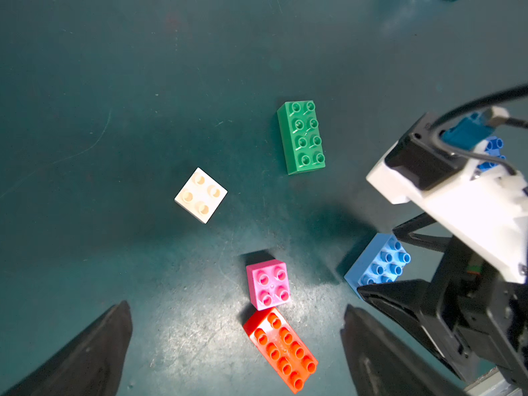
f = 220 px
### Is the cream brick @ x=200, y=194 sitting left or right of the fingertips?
left

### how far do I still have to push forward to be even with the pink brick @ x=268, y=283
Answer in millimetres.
75 millimetres

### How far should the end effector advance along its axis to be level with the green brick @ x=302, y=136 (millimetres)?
150 millimetres

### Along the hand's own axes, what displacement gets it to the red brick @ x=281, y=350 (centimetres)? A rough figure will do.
4 centimetres to the right; 11 centimetres down; 5 centimetres forward

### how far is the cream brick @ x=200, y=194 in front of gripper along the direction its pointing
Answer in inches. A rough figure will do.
4 inches

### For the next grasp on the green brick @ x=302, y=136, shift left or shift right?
right

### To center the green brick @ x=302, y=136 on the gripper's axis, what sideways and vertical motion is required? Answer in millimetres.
60 millimetres to the right; 39 millimetres up

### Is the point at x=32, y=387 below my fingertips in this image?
yes

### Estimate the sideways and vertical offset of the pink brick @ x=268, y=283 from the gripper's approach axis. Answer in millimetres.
26 millimetres to the right; 60 millimetres down

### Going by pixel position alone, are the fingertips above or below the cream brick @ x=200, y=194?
below

